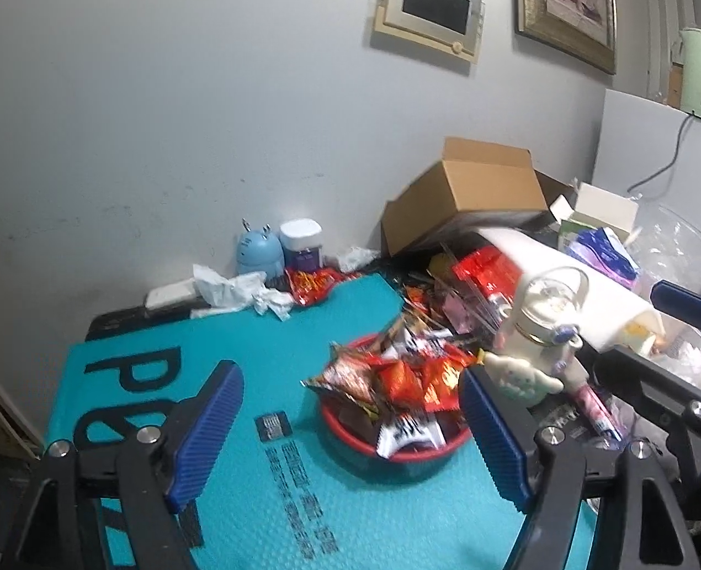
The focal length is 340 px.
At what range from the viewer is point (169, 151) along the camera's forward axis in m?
0.464

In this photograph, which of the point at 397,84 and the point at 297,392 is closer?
the point at 297,392

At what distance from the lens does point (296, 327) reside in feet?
1.684

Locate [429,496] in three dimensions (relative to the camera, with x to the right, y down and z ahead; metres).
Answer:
(0.081, 0.217, 0.293)

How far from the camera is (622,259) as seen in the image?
0.410 meters

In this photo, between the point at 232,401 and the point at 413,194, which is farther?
the point at 413,194

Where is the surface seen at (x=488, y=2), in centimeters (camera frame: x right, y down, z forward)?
(29.9, -60.3, 49.2)

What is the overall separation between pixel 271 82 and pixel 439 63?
0.332m

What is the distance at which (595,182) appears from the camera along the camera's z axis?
77.1cm

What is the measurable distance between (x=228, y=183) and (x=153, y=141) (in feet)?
0.505

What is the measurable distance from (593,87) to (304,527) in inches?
49.13

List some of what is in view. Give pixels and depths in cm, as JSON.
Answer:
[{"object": "teal mat", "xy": [261, 521], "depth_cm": 26.6}, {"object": "round red plastic bowl", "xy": [407, 455], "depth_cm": 27.9}]

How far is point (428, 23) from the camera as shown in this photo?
47.1cm

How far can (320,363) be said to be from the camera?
45.4cm

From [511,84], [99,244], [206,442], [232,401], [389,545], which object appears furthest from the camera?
[511,84]

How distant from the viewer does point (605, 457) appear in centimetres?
6.2

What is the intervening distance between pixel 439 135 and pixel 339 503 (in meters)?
0.658

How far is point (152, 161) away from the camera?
459 mm
